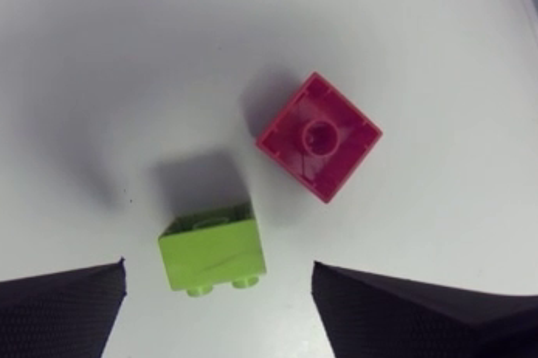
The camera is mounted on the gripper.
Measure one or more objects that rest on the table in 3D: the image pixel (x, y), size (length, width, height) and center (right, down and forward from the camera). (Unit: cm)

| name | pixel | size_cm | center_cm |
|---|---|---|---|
| green toy block | [200, 251] | [3.1, 2.3, 3.0] | [-1.9, 2.3, 12.3] |
| red toy block | [320, 137] | [3.2, 3.2, 2.1] | [1.8, -1.5, 12.7] |

